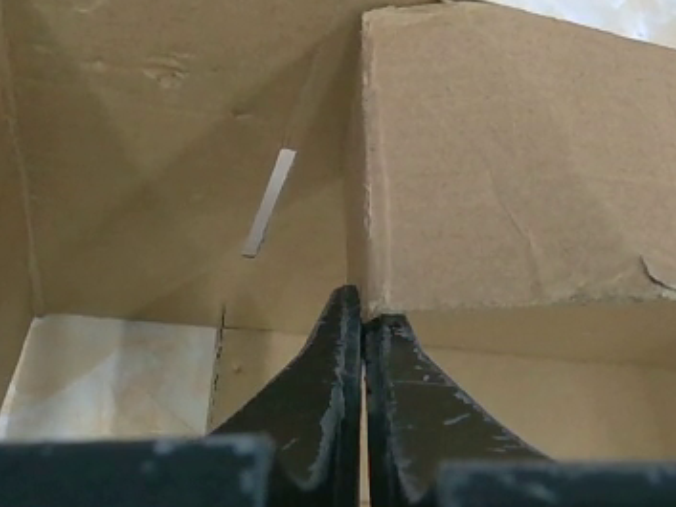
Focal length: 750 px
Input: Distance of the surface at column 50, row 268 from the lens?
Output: 9.5 inches
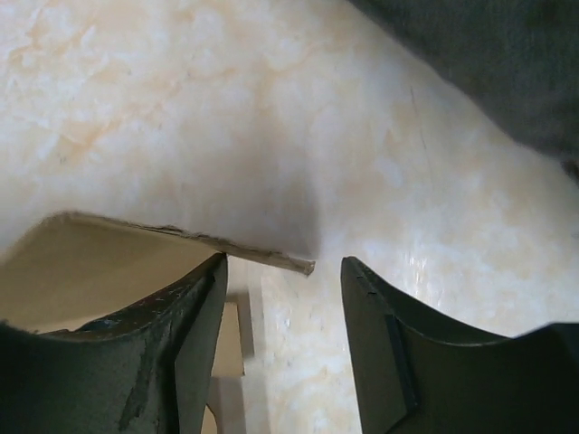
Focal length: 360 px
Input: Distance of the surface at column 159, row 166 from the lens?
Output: 10.9 inches
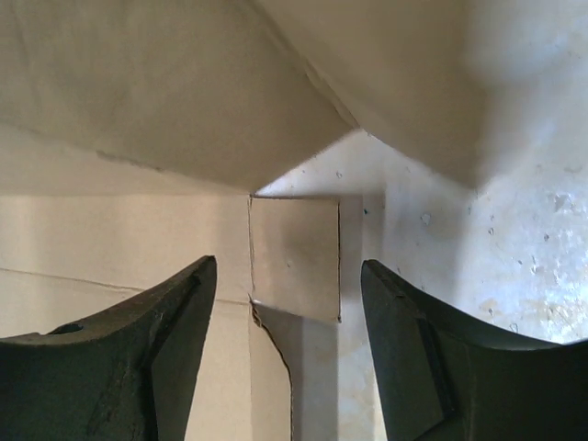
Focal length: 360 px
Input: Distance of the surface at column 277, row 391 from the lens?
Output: 7.7 inches
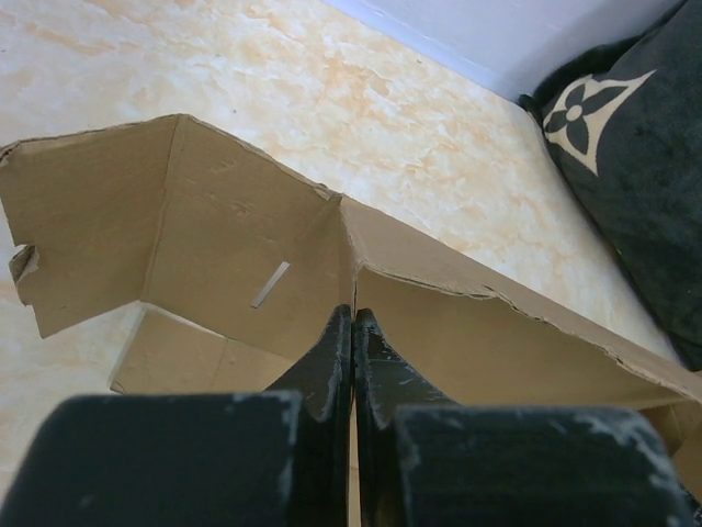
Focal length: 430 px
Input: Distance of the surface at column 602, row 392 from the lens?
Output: 11.4 inches
